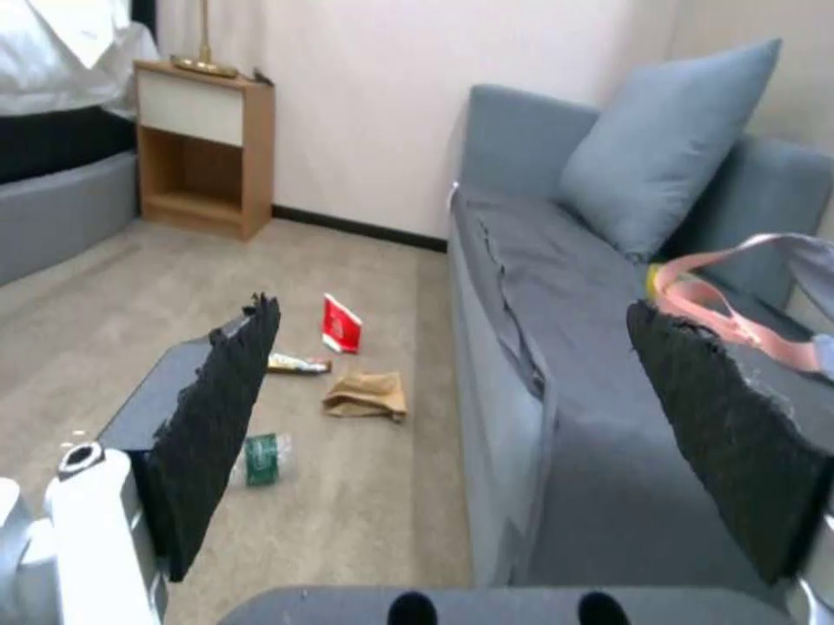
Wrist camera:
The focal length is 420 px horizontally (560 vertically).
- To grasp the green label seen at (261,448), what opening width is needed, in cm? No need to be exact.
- approximately 5 centimeters
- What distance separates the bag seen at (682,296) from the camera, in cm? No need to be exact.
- approximately 87 centimeters
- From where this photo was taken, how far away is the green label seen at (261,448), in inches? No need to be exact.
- approximately 29 inches
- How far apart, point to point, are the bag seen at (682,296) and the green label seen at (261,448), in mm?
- approximately 853 millimeters
